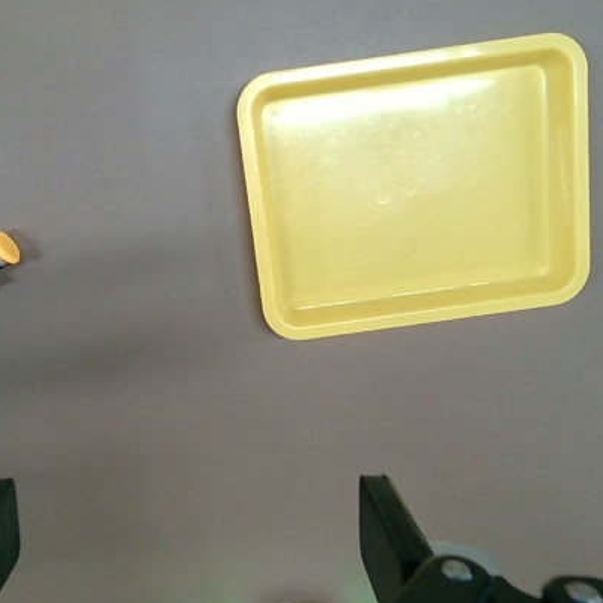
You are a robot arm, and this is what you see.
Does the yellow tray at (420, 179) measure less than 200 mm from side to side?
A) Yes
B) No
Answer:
B) No
